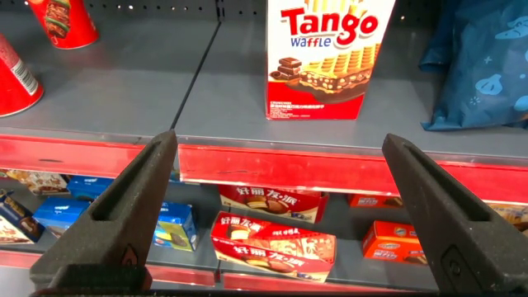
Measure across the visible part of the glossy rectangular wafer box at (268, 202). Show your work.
Physical size: about 25.3 cm
Endpoints: (220, 197), (324, 208)
Size in pixels = sqrt((324 - 220)^2 + (208 - 197)^2) = 105 px
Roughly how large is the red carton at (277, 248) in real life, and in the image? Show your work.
Physical size: about 23.6 cm
Endpoints: (211, 234), (333, 260)
Size in pixels = sqrt((333 - 211)^2 + (260 - 234)^2) = 125 px
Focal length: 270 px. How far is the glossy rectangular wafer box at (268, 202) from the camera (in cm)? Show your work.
Depth = focal length * physical size / size in pixels = 270 * 25.3 / 105 = 65.1 cm
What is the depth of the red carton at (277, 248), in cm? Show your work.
Depth = focal length * physical size / size in pixels = 270 * 23.6 / 125 = 51.0 cm
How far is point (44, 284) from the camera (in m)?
0.06
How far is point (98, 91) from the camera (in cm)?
34.3
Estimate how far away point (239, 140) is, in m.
0.28
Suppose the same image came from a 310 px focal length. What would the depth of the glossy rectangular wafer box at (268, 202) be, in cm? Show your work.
Depth = focal length * physical size / size in pixels = 310 * 25.3 / 105 = 74.7 cm
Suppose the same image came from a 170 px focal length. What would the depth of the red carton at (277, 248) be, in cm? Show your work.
Depth = focal length * physical size / size in pixels = 170 * 23.6 / 125 = 32.1 cm
